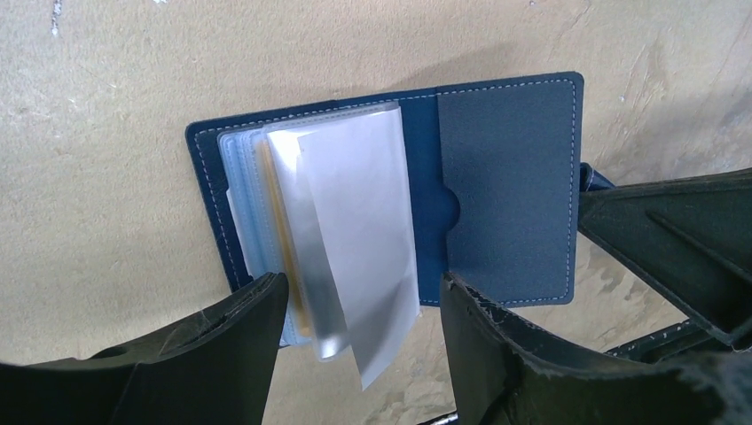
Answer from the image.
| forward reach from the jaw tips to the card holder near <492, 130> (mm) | 47 |
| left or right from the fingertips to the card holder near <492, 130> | right |
